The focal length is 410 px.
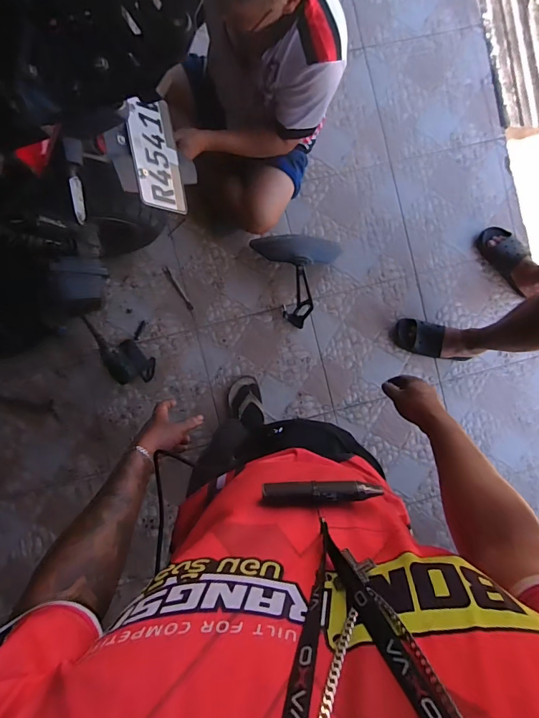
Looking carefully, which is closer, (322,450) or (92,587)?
(92,587)

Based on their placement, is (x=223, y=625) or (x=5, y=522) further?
(x=5, y=522)

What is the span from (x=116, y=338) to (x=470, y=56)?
165.5 centimetres

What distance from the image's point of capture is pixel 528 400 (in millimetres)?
1567

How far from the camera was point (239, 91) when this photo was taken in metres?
1.093

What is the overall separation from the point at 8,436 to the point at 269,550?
1.387 meters

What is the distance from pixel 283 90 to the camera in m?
1.022

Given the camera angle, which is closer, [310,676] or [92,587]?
[310,676]

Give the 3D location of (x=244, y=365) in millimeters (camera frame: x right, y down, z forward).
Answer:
(-89, 21, 1436)

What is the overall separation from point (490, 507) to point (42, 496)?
1.369 meters

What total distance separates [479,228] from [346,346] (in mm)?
665

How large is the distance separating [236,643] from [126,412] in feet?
4.124

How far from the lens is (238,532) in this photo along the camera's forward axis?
351 millimetres

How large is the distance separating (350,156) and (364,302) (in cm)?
51.8

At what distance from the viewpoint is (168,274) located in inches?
55.48

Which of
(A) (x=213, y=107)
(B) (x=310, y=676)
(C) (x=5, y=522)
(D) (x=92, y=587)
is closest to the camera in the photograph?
(B) (x=310, y=676)

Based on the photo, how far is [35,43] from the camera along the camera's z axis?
456 mm

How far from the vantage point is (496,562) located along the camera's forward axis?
0.404 metres

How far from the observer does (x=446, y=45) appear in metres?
1.521

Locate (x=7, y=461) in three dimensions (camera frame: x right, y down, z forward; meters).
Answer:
(-0.884, 0.345, 1.391)

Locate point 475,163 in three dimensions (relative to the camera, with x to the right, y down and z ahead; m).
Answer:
(0.768, -0.728, 1.537)

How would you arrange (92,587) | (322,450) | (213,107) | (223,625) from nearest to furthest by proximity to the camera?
(223,625) < (92,587) < (322,450) < (213,107)

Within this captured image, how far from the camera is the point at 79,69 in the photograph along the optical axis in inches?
17.80
